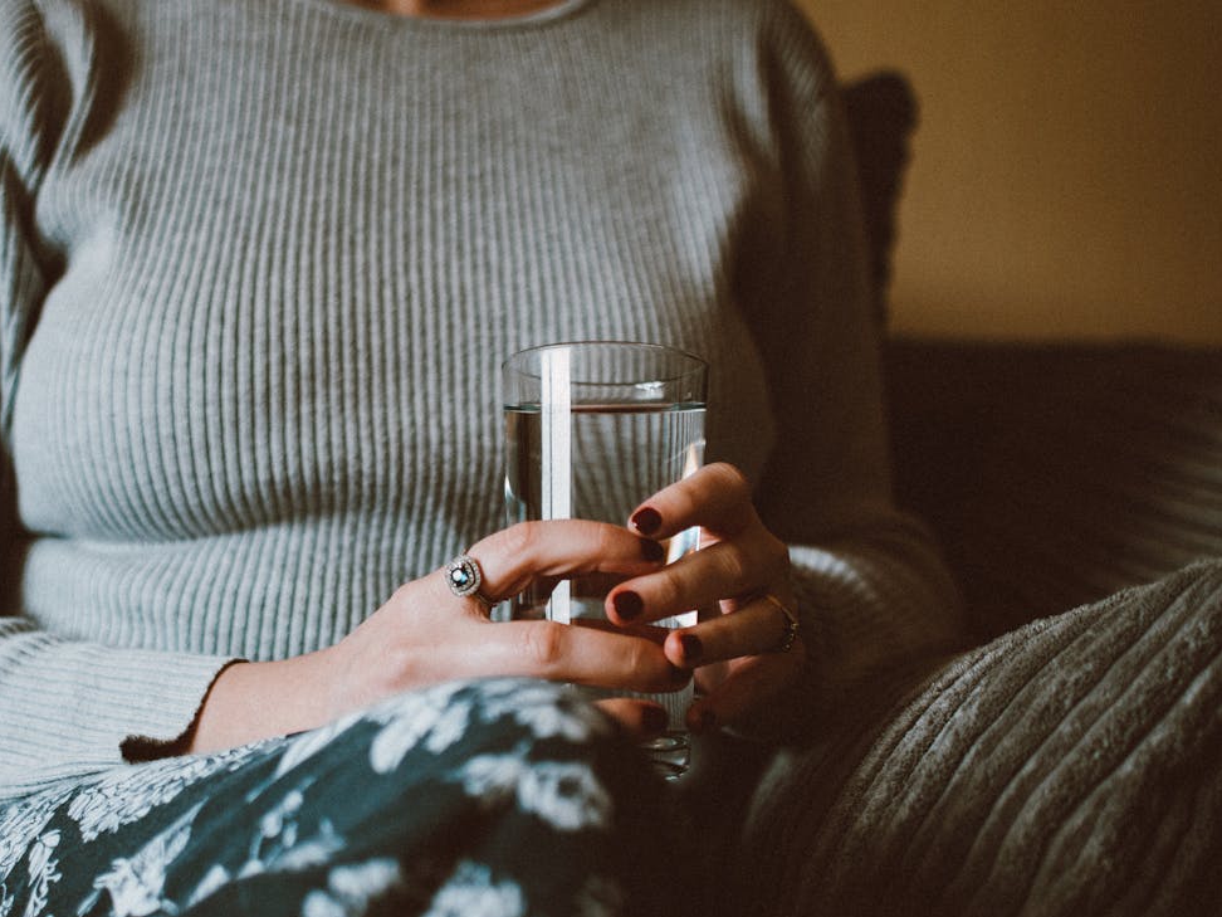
How far is the glass of water located at (601, 469) from me, looking through this camera? I need it in millimetres. A rough figure will do. Leave out the unit.
453
How much does the glass of water located at (601, 469) measure along its longest side? I need it in millimetres. A rough figure will do. Leave out the unit.
145
Grasp planning: width of the glass of water located at (601, 469)? I need it in millimetres. A rough figure will do. Leave out the unit.
64
